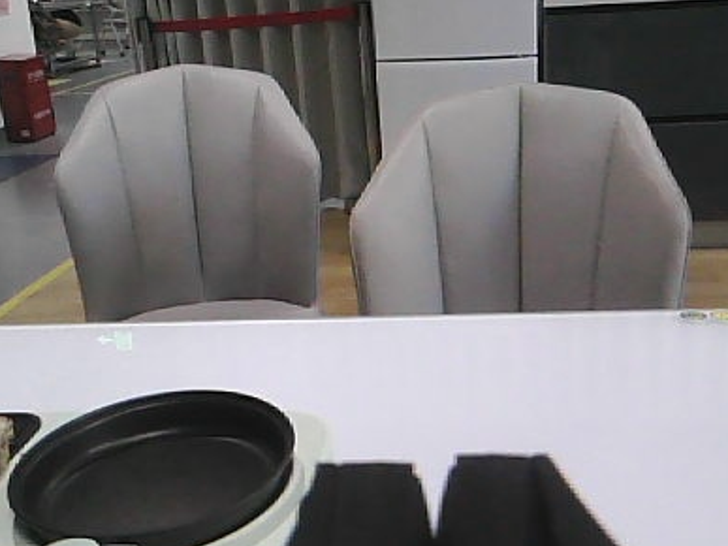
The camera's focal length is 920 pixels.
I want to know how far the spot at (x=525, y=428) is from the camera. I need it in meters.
Depth: 0.721 metres.
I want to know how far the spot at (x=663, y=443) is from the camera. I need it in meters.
Depth: 0.683 metres.
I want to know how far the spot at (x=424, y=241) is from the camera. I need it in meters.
Depth: 1.365 metres.
